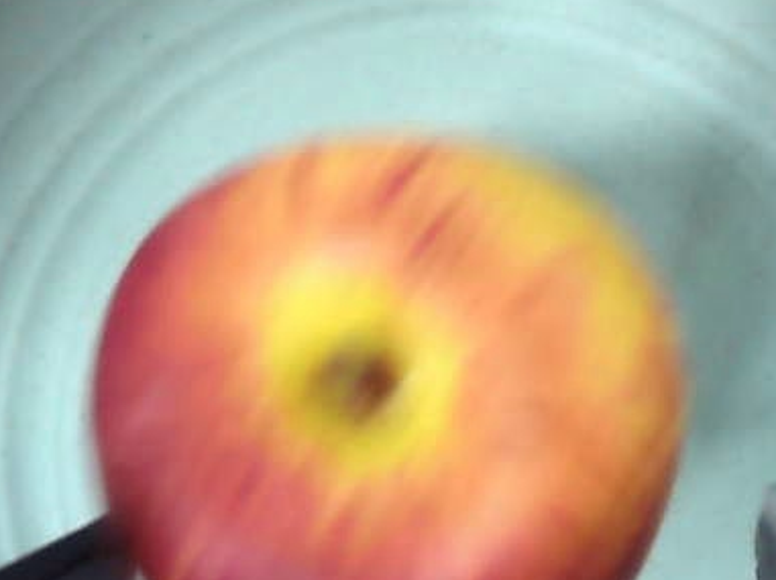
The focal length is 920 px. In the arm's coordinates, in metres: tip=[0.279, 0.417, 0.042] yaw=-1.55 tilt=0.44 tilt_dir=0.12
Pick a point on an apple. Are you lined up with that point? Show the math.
Apple: pixel (388, 395)
Spot straight below the gripper: (451, 538)
Error right in the picture ≈ -0.005 m
Error up in the picture ≈ 0.019 m
Picture right, in the arm's axes = (cos(yaw), sin(yaw)) = (cos(-1.55), sin(-1.55)) = (0.021, -1.000)
Picture up, in the arm's axes = (-sin(yaw), cos(yaw)) = (1.000, 0.021)
Move = error right × picture right + error up × picture up = -0.005 × (0.021, -1.000) + 0.019 × (1.000, 0.021) = (0.019, 0.005) m
New position = tip + move = (0.279, 0.417) + (0.019, 0.005) = (0.298, 0.422) m
Length of the move = √(0.019² + 0.005²) = 0.01965 m
Lined up (within 0.02 m)? 0.01965 < 0.02, so yes
